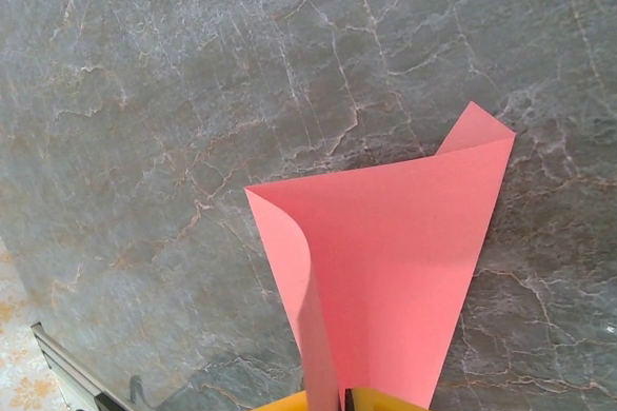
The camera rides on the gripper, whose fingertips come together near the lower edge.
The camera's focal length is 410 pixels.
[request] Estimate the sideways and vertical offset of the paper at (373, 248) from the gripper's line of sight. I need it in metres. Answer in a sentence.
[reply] Correction is 0.010 m right and 0.015 m up.
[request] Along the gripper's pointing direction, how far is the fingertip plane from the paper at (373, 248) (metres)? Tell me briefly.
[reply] Close to 0.051 m.
